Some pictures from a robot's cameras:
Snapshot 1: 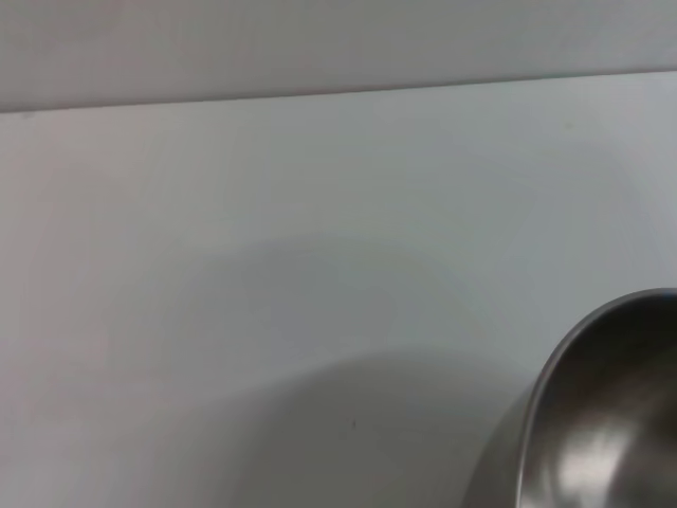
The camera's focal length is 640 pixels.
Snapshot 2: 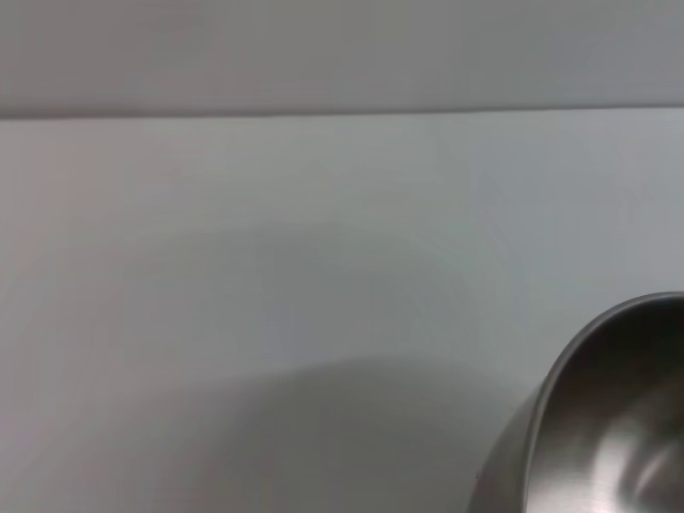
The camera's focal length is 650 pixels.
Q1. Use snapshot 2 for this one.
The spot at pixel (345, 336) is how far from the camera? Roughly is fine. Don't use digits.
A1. three hundred forty millimetres

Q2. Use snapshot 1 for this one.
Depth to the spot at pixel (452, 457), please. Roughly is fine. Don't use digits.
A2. two hundred seventy-three millimetres

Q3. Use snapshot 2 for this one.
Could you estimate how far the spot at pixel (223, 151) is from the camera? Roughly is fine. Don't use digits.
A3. three hundred ninety-four millimetres

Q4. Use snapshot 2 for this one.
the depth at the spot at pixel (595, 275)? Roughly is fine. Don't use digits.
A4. three hundred eighty-nine millimetres

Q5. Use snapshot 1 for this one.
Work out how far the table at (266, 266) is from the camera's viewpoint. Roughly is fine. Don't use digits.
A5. three hundred three millimetres

